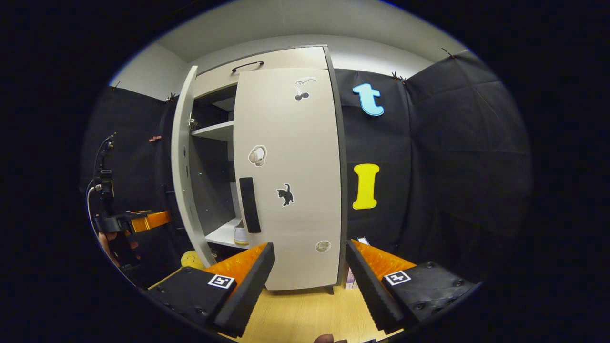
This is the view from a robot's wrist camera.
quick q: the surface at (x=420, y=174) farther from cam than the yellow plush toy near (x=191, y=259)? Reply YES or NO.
YES

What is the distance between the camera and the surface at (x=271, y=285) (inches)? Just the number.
15.3

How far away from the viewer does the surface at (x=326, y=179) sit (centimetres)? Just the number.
36.6

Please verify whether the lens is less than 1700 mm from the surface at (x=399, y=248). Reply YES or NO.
YES

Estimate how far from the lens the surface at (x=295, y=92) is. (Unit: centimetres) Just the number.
34.6

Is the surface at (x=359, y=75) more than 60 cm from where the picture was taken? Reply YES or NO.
YES

